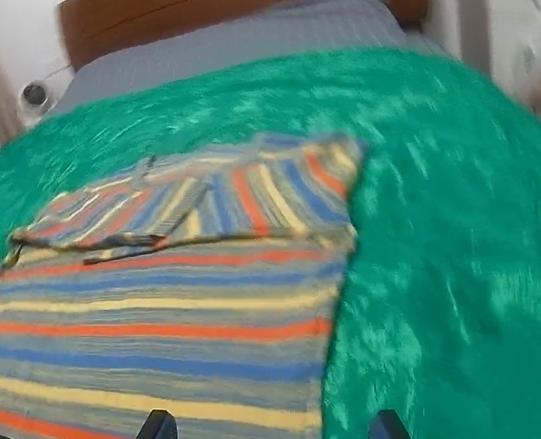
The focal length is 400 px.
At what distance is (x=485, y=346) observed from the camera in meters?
0.183

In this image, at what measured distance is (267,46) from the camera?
4.035ft

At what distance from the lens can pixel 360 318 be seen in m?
0.216

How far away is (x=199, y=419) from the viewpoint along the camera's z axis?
0.578 ft

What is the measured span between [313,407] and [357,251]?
12.8cm

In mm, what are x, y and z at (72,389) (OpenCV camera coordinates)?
(-126, 101, 207)

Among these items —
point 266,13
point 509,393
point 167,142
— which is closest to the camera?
point 509,393

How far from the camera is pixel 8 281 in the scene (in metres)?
0.336

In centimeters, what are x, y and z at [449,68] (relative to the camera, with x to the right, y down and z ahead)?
(37.4, -34.4, 74.3)

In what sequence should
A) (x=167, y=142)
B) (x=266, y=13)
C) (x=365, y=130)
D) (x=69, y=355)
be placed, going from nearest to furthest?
(x=69, y=355) → (x=365, y=130) → (x=167, y=142) → (x=266, y=13)

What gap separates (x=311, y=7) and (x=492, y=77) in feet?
2.407

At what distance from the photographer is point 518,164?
1.124ft

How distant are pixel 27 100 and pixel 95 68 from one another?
0.662 metres

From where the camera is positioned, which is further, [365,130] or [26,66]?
[26,66]

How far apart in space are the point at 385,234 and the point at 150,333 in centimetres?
18.0

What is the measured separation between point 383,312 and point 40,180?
645 mm

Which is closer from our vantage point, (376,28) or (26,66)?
(376,28)

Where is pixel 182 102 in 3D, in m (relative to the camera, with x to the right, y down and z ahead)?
(-0.183, -0.257, 0.802)

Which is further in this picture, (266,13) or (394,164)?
(266,13)

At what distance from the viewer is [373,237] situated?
283mm

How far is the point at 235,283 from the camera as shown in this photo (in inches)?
10.28

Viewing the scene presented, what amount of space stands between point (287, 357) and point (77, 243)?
0.258m

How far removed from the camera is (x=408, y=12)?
1455 mm
